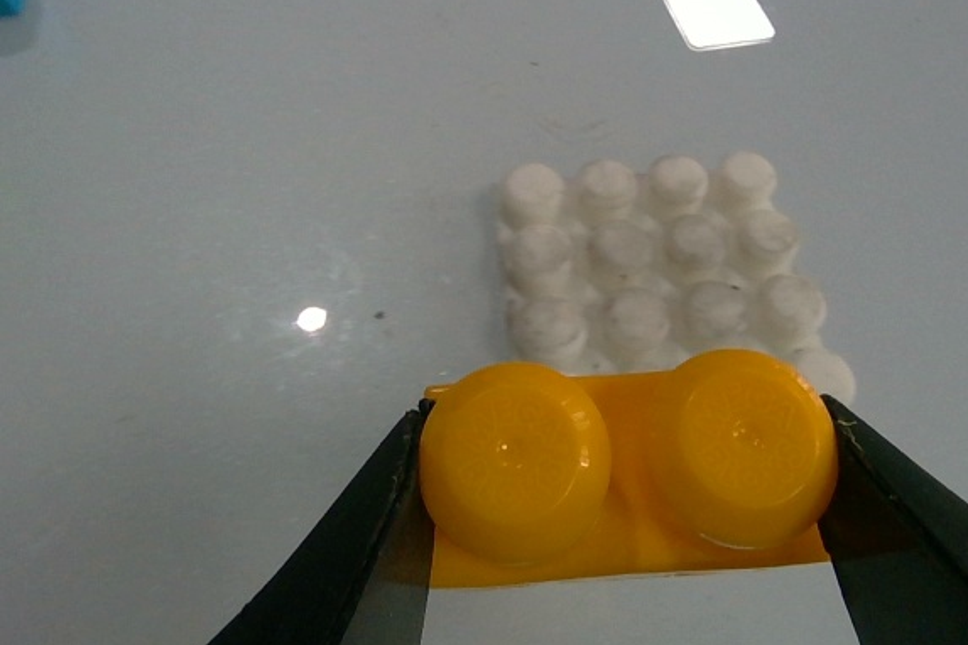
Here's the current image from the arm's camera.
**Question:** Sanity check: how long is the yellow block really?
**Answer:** 2.1 in

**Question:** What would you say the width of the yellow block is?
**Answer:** 1.1 in

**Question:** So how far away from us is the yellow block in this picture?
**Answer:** 3.5 in

